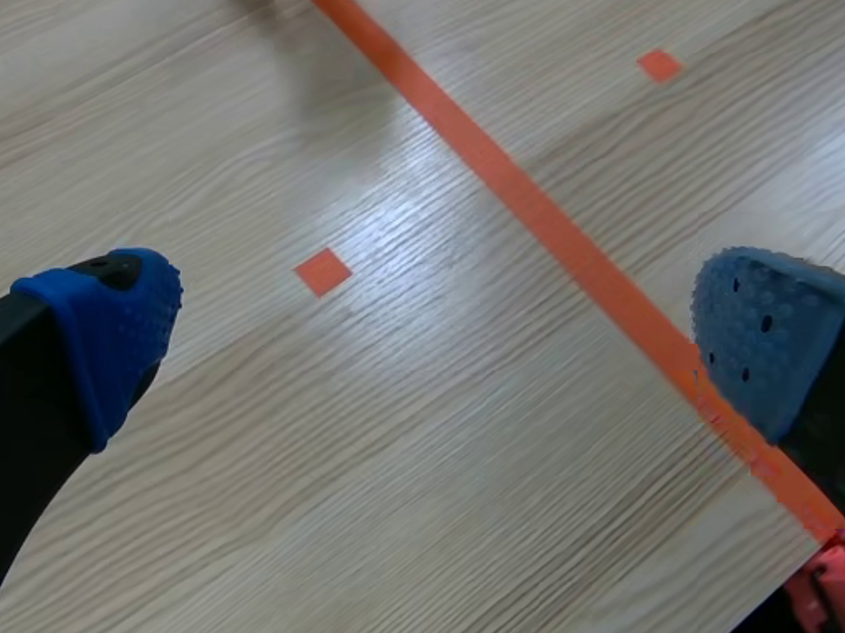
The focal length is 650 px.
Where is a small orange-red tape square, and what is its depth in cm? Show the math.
Position in the image: (323, 271)
Edge pixels: (306, 284), (340, 260)
Span in the image = sqrt((340 - 306)^2 + (284 - 260)^2) = 42 px
Real span: about 1.9 cm
Distance from the camera = focal length * real span / span in the image = 650 * 1.9 / 42 = 29.4 cm
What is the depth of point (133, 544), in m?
0.258
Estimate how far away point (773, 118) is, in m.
0.325
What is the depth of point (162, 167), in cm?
34.1
